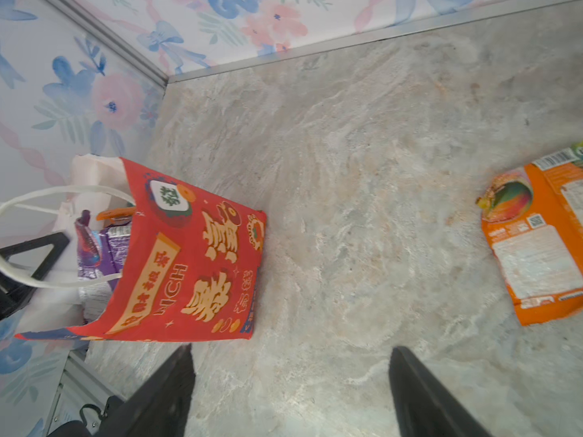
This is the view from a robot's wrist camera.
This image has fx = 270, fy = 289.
Side of the orange snack packet with respect to the end effector: left or right?

I'd say right.

Fingertips: closer than 10 centimetres to the bag at (x=183, y=295)?

no

Along the gripper's forward direction, how far do the fingertips have left to the orange snack packet?

16 centimetres forward.

